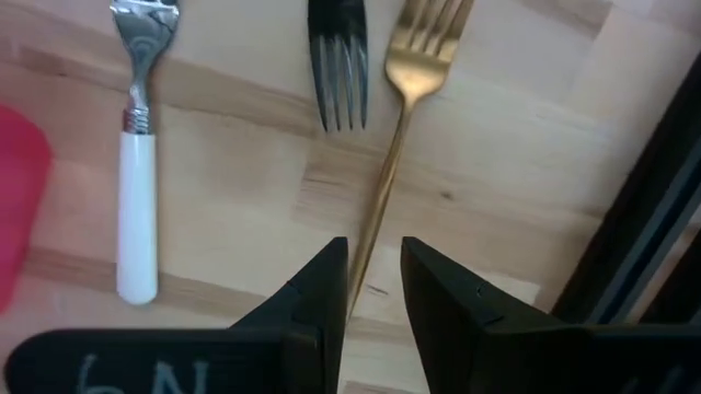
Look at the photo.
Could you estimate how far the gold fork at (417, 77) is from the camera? approximately 155 millimetres
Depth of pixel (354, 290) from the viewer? approximately 189 millimetres
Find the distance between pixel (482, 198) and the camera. approximately 177 millimetres
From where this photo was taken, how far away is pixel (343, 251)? approximately 93 millimetres
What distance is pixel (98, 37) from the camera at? approximately 150 millimetres
